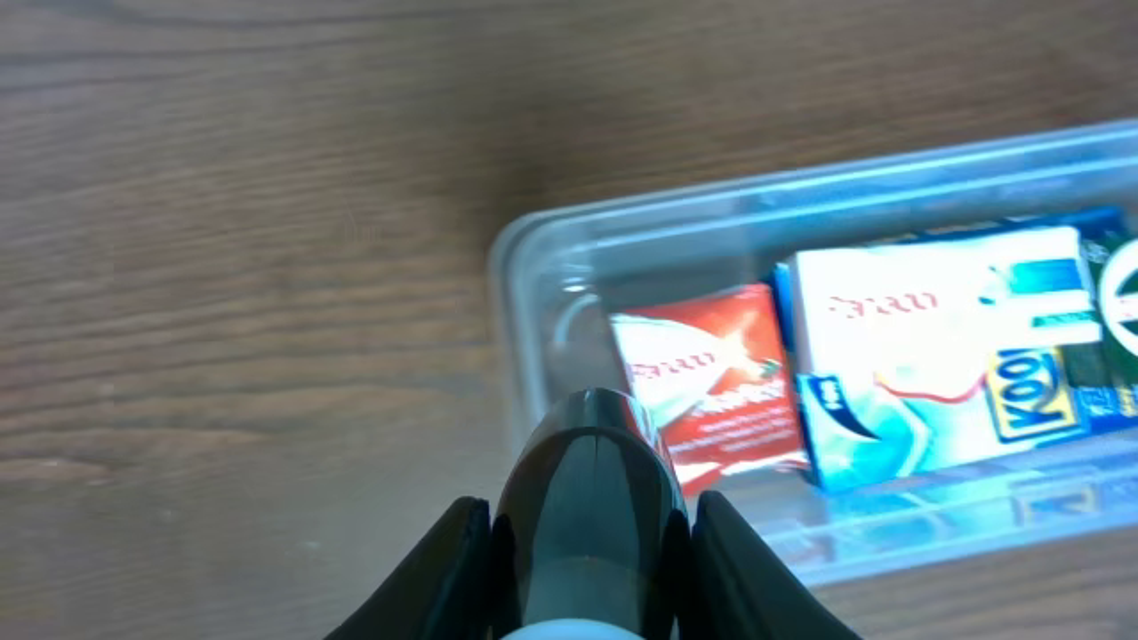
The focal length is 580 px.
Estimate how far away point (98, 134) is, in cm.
29.1
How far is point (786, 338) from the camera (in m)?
0.261
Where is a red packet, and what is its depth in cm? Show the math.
Position in the image: (701, 345)
Opposite edges: (689, 301), (731, 474)
Apparent span = √((731 - 689)² + (474 - 301)²) = 178 px
Actual span ≈ 7.7 cm
Distance from the camera = focal length · actual span / apparent span = 580 · 7.7 / 178 = 25.1 cm
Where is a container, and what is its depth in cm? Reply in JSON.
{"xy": [591, 260], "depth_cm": 29.3}
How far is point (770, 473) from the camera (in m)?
0.283
